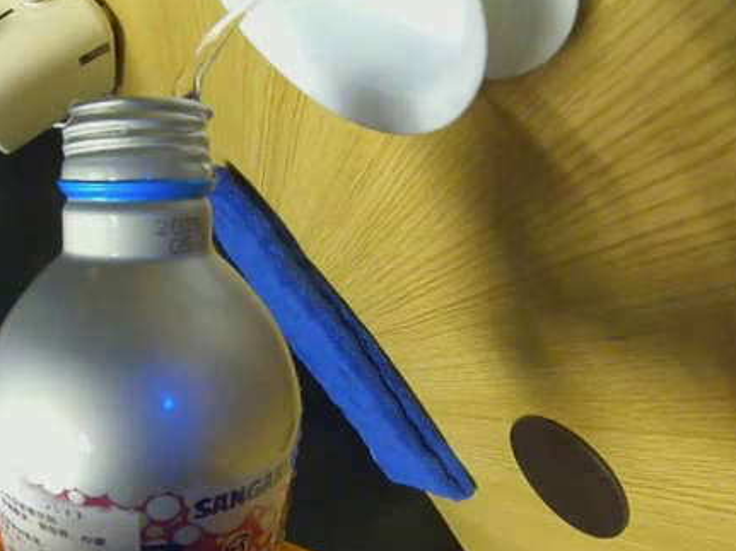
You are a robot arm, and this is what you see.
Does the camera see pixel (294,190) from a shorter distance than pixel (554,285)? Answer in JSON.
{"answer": false}
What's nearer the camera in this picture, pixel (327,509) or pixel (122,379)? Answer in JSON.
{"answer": "pixel (122,379)"}
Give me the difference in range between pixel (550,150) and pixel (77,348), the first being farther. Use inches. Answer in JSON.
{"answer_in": 4}
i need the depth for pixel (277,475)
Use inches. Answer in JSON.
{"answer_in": 4}
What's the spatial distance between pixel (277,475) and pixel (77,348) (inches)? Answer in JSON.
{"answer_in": 2}
